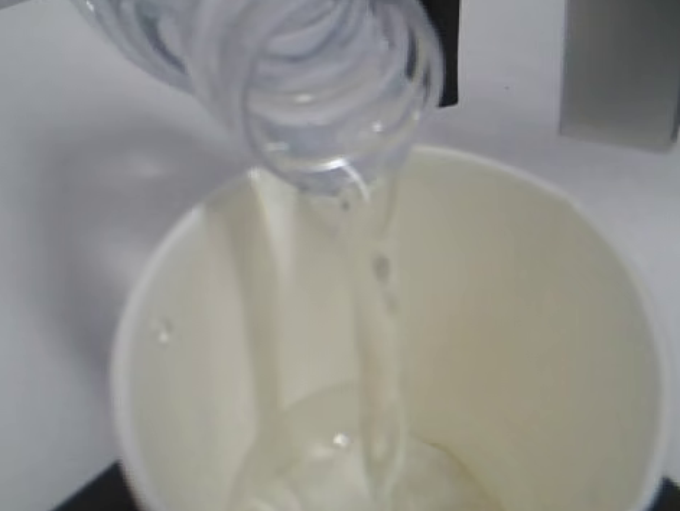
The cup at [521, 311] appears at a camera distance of 12 cm.
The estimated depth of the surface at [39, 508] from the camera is 18 cm.
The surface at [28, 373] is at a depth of 22 cm.
